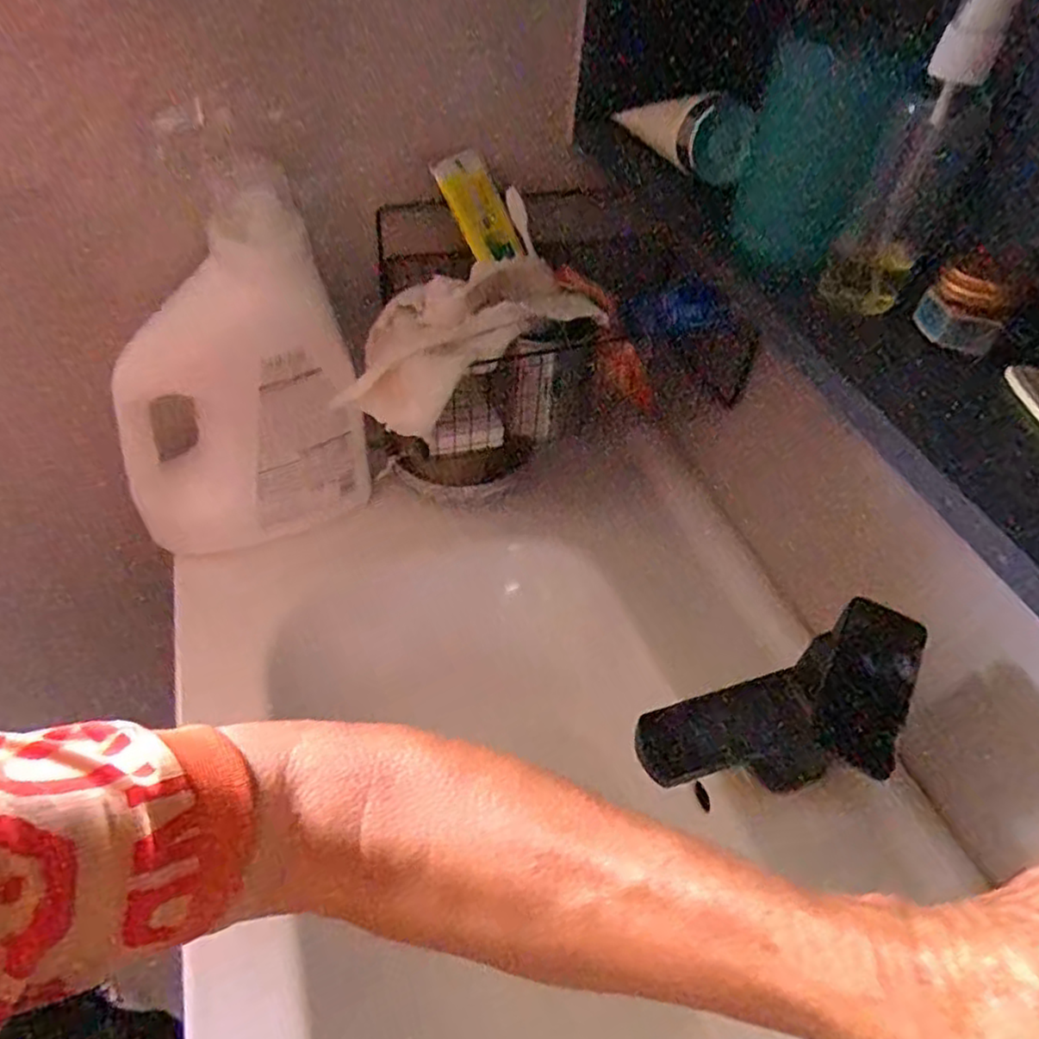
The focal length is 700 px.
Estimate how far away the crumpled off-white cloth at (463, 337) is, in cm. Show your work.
Edge pixels: (337, 407), (545, 263)
Real size ≈ 18.0 cm
Size in the image = √((545 - 337)² + (407 - 263)²) = 253 px
Distance from the camera = focal length × real size / size in the image = 700 × 18.0 / 253 = 49.8 cm
